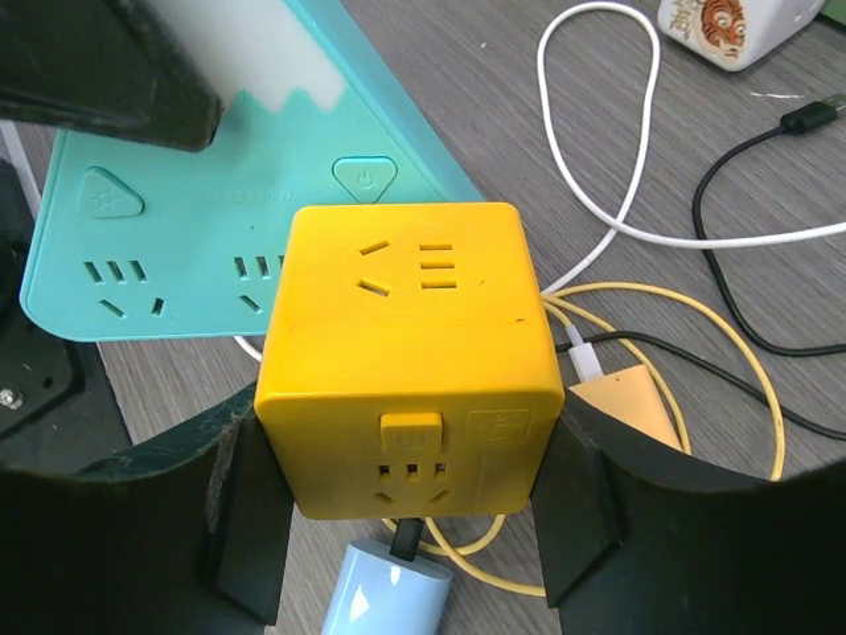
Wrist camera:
the yellow plug @ (410,396) how wide
Report lengths in cm. No need to be exact. -> 6
Report the depth value at the yellow plug @ (410,396). Report lengths in cm. No need to be exact. -> 9
